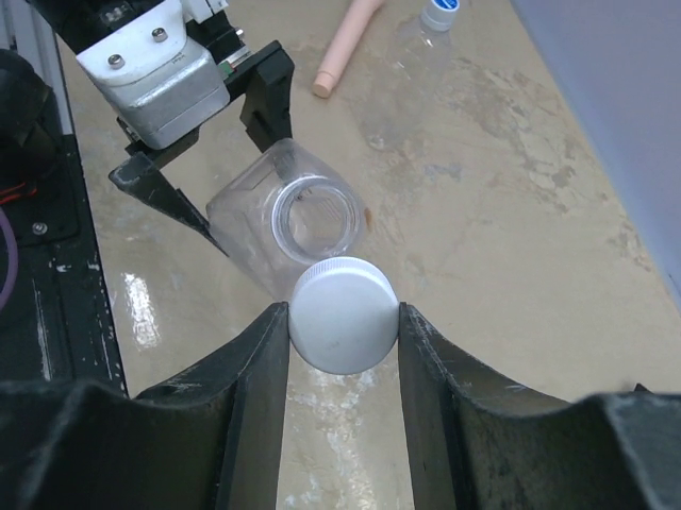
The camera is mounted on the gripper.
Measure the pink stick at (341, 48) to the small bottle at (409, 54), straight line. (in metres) 0.179 m.
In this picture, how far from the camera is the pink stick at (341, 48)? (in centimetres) 57.3 cm.
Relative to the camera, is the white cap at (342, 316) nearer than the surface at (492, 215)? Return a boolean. True
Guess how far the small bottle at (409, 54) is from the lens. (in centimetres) 43.1 cm.
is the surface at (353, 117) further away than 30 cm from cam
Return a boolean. True
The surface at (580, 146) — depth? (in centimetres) 64.6 cm.
